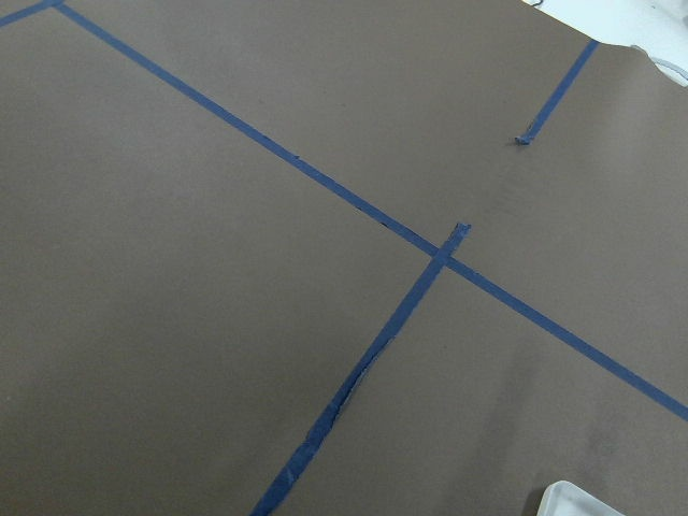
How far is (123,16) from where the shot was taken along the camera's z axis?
0.44 m

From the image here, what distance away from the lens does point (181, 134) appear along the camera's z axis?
15.01 inches

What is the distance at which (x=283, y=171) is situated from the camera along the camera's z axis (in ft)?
1.25

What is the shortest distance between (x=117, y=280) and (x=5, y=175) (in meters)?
0.11

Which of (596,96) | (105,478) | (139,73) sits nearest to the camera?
(105,478)

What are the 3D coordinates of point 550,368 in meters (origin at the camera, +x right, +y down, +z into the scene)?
(0.136, 0.071, 0.330)

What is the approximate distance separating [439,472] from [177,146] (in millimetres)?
286

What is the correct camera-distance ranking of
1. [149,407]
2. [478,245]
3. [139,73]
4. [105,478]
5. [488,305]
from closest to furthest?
[105,478] < [149,407] < [488,305] < [478,245] < [139,73]

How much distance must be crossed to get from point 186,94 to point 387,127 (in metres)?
0.17

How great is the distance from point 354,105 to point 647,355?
29.9cm

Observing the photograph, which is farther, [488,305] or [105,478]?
[488,305]

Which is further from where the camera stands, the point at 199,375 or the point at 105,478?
the point at 199,375

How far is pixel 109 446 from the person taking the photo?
0.26m

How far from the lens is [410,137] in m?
0.43

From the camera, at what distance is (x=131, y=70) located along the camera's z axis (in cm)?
40.9

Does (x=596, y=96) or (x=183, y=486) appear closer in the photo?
(x=183, y=486)

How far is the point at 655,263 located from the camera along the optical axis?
0.40m

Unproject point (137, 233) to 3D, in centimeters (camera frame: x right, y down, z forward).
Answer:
(-13.6, -1.8, 32.8)

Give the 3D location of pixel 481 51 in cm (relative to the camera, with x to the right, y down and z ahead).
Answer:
(14.2, -21.8, 51.8)

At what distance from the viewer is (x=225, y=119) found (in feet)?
1.30

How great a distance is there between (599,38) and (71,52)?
764mm

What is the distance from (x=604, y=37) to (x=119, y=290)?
83.6cm

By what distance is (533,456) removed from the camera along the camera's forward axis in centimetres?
29.5
